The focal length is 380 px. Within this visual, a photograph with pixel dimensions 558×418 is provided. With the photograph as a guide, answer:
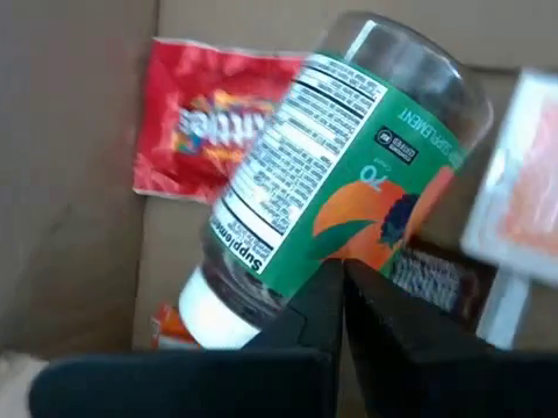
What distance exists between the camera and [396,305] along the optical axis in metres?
0.07

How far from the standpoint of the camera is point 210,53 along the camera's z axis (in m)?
0.18

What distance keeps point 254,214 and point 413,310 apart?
0.176ft

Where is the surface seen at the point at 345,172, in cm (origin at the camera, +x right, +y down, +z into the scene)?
(1.8, -1.0, 10.1)

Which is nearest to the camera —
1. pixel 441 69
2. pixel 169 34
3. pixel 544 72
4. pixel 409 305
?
pixel 409 305

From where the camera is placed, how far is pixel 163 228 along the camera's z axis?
0.616ft

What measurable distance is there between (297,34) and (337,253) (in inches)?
4.25

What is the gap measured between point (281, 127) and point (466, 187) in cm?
8.8

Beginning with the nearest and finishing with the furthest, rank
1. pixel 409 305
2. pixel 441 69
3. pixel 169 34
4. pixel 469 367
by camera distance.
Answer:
1. pixel 469 367
2. pixel 409 305
3. pixel 441 69
4. pixel 169 34

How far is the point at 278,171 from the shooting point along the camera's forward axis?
107mm

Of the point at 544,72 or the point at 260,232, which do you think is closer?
the point at 260,232

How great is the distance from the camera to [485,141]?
14.9 centimetres

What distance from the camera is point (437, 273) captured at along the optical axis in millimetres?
152

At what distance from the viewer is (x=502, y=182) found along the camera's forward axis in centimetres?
14.5

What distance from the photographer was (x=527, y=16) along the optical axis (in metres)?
0.14

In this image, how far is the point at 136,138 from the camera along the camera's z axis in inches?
7.56

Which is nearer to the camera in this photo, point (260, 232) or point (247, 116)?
point (260, 232)

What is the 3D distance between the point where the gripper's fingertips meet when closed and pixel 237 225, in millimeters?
35

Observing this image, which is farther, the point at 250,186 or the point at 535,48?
the point at 535,48

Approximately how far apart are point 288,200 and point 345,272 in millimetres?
26

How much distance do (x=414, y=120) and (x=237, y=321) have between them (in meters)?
0.07

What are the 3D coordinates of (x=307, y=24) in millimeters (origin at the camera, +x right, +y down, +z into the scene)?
(13, -80, 163)

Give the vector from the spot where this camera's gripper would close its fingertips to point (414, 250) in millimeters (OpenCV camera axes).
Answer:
(38, -2, 48)

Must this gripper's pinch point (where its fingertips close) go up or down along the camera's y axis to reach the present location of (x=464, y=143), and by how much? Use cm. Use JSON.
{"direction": "up", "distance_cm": 3.9}

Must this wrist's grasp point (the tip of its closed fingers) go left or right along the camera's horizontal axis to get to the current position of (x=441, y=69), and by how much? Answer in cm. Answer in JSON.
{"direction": "right", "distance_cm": 2.4}

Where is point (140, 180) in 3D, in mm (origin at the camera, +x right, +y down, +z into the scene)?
(-67, -14, 190)

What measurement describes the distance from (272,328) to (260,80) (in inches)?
5.14
